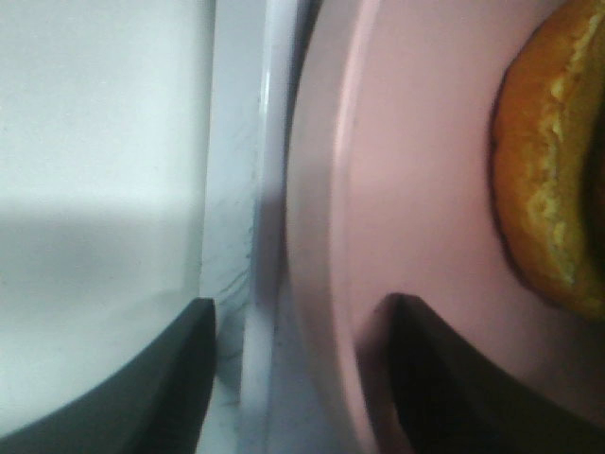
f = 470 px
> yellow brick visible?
No
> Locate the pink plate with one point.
column 416, row 170
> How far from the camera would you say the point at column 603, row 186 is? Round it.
About 13cm
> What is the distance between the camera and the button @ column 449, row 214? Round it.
Can't see any button
